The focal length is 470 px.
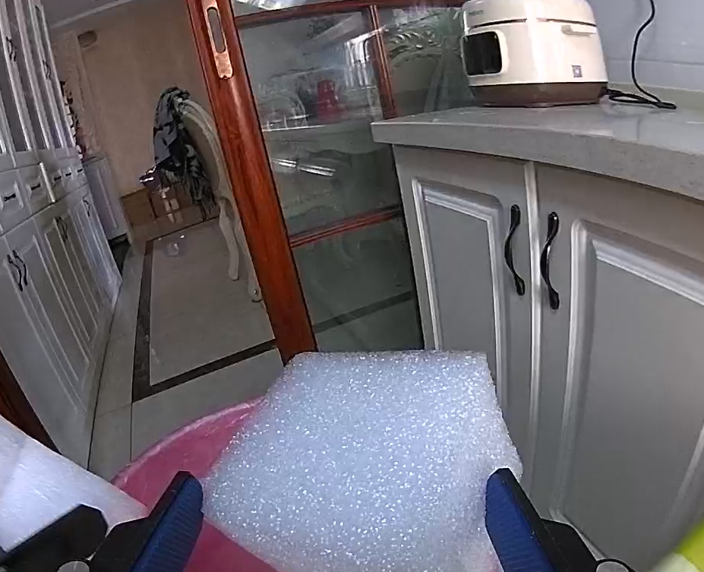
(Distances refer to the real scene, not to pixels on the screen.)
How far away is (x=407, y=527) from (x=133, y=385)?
192.4 cm

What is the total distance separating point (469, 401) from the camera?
0.424 feet

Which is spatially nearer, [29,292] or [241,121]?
[241,121]

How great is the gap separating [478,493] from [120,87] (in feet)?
17.844

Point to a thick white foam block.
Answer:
(365, 468)

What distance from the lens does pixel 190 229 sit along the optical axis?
423.2 centimetres

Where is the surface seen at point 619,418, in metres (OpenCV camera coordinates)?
(0.335, 0.152, 0.499)

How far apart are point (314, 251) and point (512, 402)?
54.4cm

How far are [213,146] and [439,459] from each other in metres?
2.077

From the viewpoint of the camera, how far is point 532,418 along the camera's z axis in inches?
27.23

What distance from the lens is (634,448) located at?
0.479 metres

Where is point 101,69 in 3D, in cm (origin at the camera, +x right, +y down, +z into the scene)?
(-263.6, -244.9, 416.0)

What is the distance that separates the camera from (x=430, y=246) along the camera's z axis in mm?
861

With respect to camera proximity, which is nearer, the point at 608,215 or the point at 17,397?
the point at 608,215

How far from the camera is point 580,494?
60.2 cm

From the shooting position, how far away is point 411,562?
100 mm

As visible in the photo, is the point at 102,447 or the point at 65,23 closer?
the point at 102,447

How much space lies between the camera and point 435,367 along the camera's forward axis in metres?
0.140
